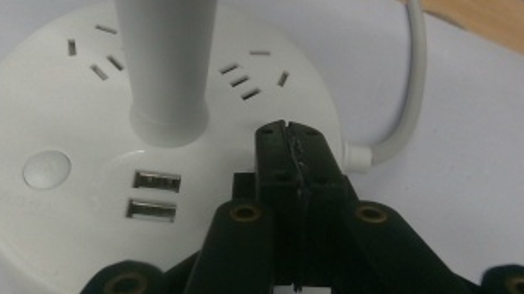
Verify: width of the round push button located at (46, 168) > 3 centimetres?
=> no
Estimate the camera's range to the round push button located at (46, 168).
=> About 10.3 centimetres from the camera.
